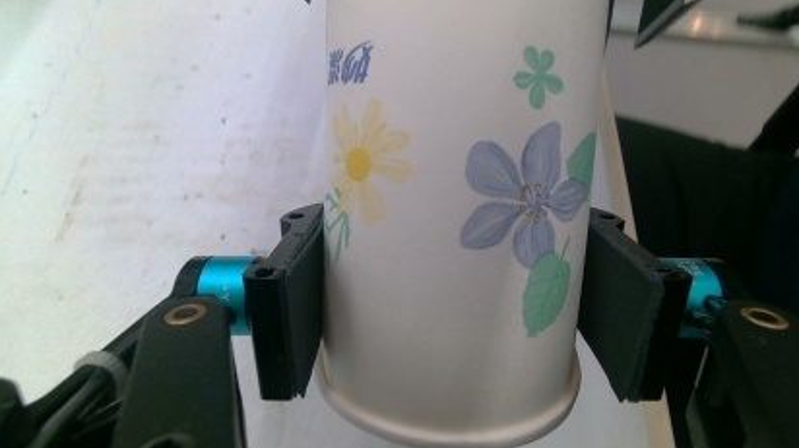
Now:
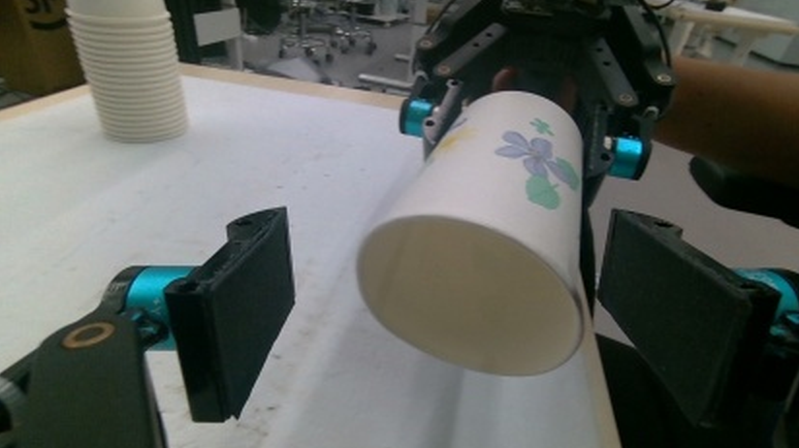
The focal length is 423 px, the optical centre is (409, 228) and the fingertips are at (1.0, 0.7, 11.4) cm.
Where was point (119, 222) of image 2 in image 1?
[43, 118]
